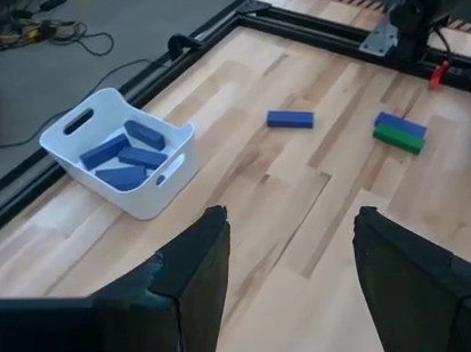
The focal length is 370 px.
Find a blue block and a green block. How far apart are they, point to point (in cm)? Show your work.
Blue block: at (282, 119), depth ≈ 60.5 cm
Green block: at (388, 133), depth ≈ 56.5 cm
Difference across the image ≈ 16.2 cm
Depth difference = 60.5 − 56.5 = 4.0 cm
Straight-line distance = √(difference across the image² + depth difference²) = √(16.2² + 4.0²) = 16.7 cm
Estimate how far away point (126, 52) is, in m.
2.329
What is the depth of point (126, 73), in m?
2.184
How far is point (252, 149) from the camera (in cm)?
58.3
